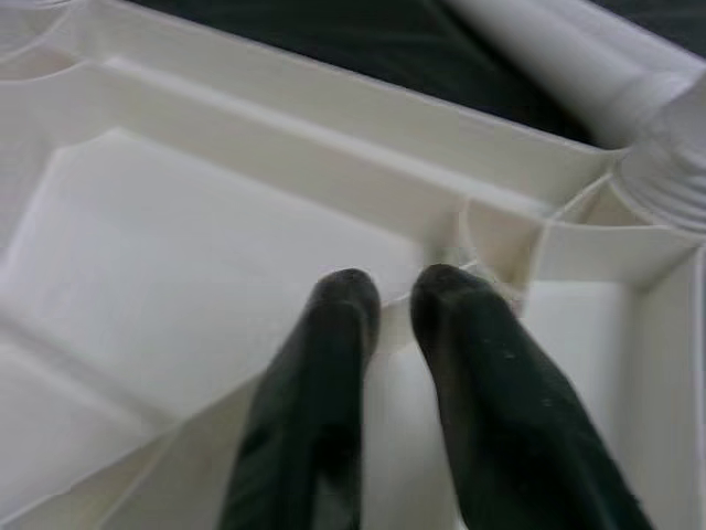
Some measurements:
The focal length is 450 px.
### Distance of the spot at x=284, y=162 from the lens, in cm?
About 17.6 cm.

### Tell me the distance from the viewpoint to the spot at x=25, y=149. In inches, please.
About 7.3 in.

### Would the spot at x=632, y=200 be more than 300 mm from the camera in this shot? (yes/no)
No.

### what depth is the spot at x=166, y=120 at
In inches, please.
About 7.6 in.

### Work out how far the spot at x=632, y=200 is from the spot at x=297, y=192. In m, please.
About 0.122 m.

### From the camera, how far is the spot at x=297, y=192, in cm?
About 17.6 cm.

